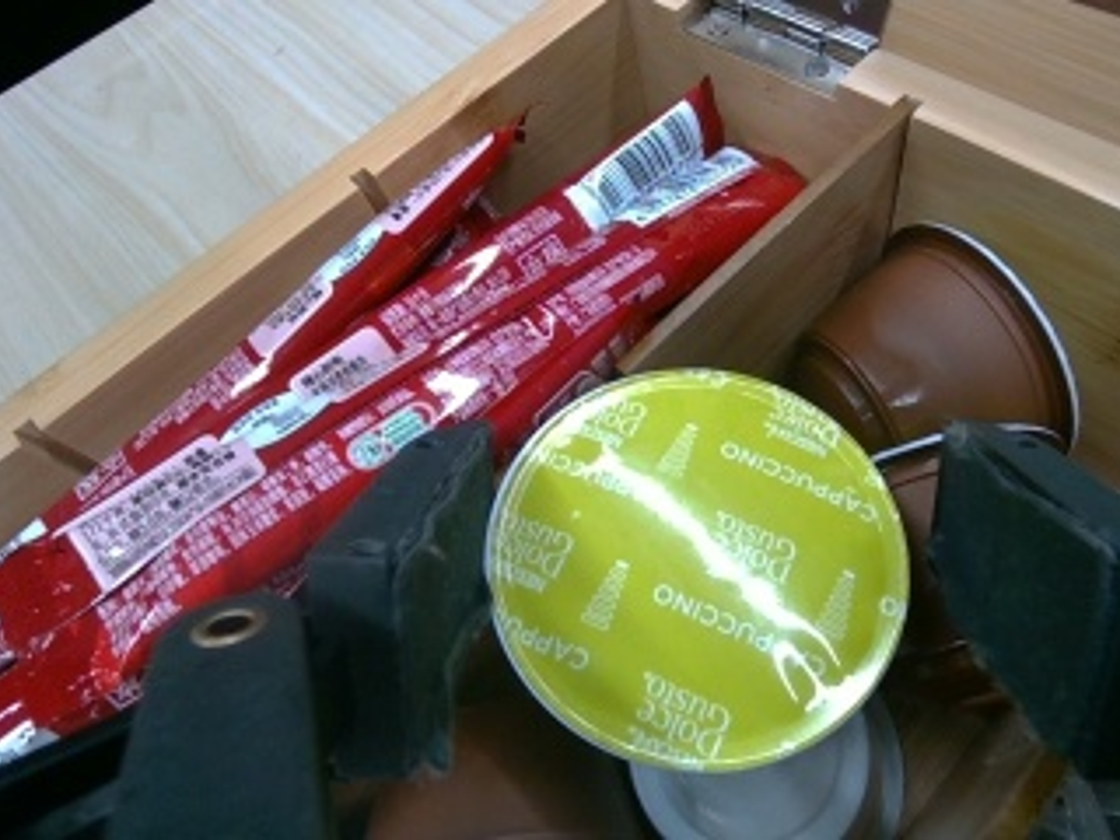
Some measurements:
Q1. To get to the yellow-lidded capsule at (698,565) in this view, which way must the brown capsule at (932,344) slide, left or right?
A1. left

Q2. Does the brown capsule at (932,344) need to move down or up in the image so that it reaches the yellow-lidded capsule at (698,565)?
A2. down

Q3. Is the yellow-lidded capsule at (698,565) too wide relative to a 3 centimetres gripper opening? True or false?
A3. true

